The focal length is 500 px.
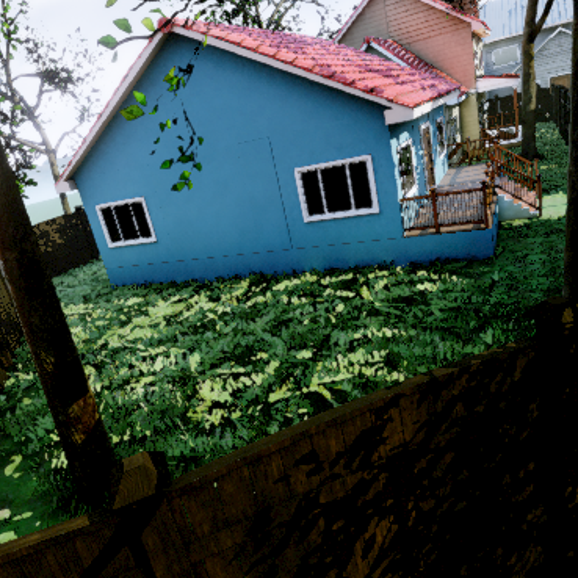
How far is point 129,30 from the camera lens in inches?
147

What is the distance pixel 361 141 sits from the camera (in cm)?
1211

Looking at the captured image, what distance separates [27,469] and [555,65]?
44419mm

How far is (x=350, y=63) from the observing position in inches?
573

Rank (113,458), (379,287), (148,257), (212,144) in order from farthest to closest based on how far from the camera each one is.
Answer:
(148,257) → (212,144) → (379,287) → (113,458)

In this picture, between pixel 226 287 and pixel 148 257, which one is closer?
pixel 226 287

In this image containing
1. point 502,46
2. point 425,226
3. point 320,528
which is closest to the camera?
point 320,528

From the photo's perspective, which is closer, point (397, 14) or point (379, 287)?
point (379, 287)

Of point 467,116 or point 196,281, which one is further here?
point 467,116

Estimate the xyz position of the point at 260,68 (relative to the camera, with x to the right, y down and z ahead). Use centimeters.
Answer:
(-72, -536, 1235)

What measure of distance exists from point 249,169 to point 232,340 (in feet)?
17.3

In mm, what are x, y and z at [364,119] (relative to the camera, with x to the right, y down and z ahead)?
(1722, -3930, 11899)

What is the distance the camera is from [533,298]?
31.5 ft

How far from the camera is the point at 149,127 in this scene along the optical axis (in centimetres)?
1412

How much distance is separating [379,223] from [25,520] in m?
9.70

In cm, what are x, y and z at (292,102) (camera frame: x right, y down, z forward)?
(5, -453, 1237)

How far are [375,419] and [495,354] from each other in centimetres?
94

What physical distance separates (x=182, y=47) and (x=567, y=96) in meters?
18.6

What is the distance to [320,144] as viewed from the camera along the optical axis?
492 inches

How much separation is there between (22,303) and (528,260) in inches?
406

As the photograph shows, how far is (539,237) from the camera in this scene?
1287cm

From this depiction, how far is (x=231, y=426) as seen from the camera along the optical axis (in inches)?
289

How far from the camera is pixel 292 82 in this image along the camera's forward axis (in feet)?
40.0
